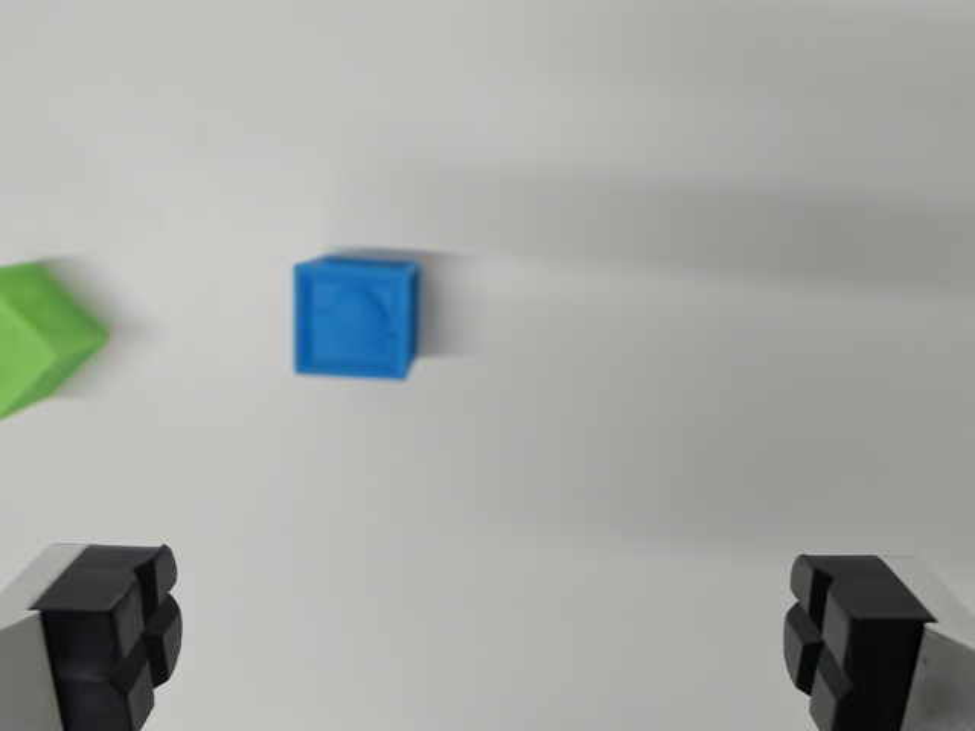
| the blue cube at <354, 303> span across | 0.06m |
